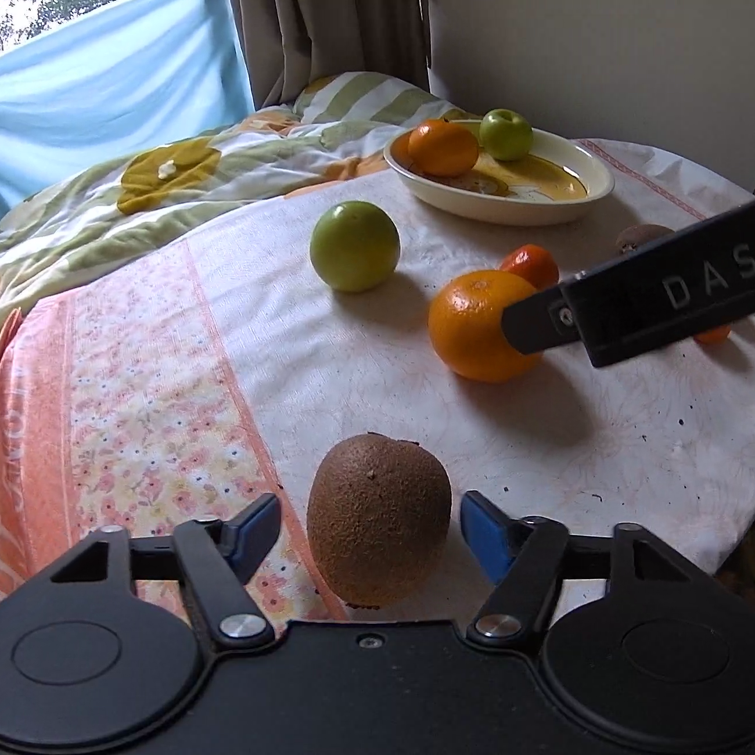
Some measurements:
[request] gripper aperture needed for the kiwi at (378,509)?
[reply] 4.5 cm.
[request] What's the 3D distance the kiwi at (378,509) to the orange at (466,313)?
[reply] 10.2 cm.
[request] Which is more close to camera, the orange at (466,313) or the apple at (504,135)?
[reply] The orange.
